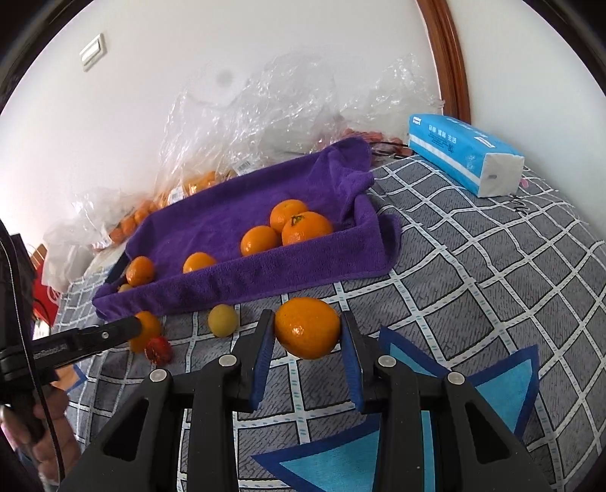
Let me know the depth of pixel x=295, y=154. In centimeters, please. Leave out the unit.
35.3
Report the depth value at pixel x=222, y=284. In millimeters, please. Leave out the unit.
175
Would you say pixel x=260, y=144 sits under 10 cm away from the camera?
No.
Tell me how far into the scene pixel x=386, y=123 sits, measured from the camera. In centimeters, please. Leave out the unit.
35.2
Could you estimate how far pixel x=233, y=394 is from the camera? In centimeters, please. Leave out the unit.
6.3
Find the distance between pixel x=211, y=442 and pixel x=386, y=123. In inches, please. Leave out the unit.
18.0
